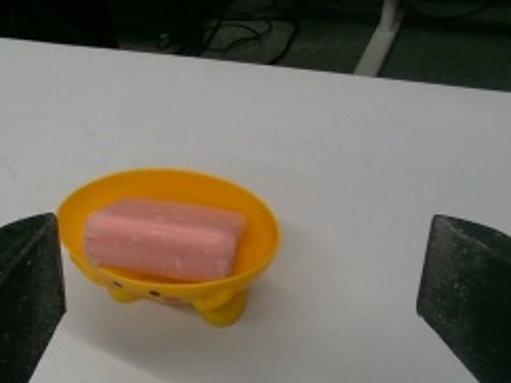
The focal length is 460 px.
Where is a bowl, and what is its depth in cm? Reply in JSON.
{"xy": [171, 186], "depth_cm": 27.0}
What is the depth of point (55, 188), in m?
0.36
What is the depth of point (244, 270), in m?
0.23
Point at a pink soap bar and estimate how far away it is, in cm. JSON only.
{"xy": [169, 238], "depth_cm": 21.6}
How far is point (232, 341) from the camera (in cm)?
25.4
